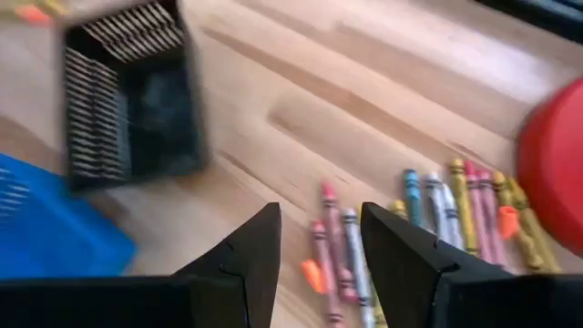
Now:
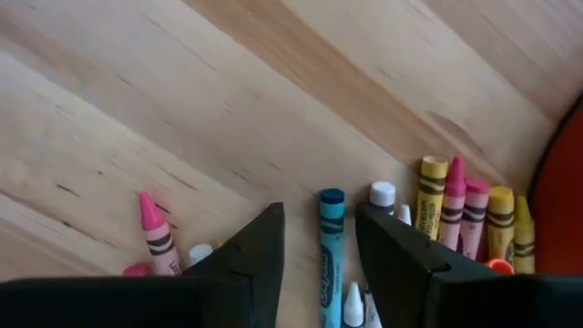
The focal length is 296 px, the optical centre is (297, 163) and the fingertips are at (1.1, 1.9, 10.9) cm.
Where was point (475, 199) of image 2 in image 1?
[481, 176]
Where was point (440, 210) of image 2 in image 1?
[465, 183]
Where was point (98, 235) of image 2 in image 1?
[298, 204]
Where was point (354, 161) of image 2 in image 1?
[417, 163]
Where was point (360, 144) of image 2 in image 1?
[419, 155]
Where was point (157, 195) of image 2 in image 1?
[329, 183]
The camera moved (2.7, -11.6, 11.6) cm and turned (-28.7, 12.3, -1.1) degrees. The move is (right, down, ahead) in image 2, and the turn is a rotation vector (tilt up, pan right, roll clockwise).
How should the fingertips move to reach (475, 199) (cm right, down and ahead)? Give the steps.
Same point in image 1: (481, 176)
Lens distortion: small
With the camera's turn undone = (481, 176) rotated by (28.7, -12.3, 1.1) degrees = (416, 27)
Disparity in y = 27 - 199 = -172 px
Pixels from centre = 27 - 163 = -136 px
Depth = (focal length * move down - pixels from centre * move ahead) / disparity = (296 * (-11.6) - (-136) * 11.6) / (-172) = (-3433.6 - (-1577.6)) / (-172) = -1856 / (-172) = 10.8 cm
Right of the camera = (x - centre x) * depth / focal length = (475 - 297) * 10.8 / 296 = 6.5 cm
Down from the camera = (y - centre y) * depth / focal length = (199 - 163) * 10.8 / 296 = 1.3 cm
Offset = (right, down, depth) - fingertips = (6.5, 1.3, 10.8) - (1.1, 1.9, 10.9) = (5.4, -0.6, -0.1) cm
Between the fingers? no
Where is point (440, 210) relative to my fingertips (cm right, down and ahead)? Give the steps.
Same point in image 1: (465, 183)
Lens distortion: small
With the camera's turn undone = (465, 183) rotated by (28.7, -12.3, 1.1) degrees = (400, 34)
Disparity in y = 34 - 210 = -176 px
Pixels from centre = 34 - 163 = -129 px
Depth = (focal length * move down - pixels from centre * move ahead) / disparity = (296 * (-11.6) - (-129) * 11.6) / (-176) = (-3433.6 - (-1496.4)) / (-176) = -1937.2 / (-176) = 11.0 cm
Right of the camera = (x - centre x) * depth / focal length = (440 - 297) * 11.0 / 296 = 5.3 cm
Down from the camera = (y - centre y) * depth / focal length = (210 - 163) * 11.0 / 296 = 1.7 cm
Offset = (right, down, depth) - fingertips = (5.3, 1.7, 11.0) - (1.1, 1.9, 10.9) = (4.2, -0.2, 0.1) cm
Between the fingers? maybe
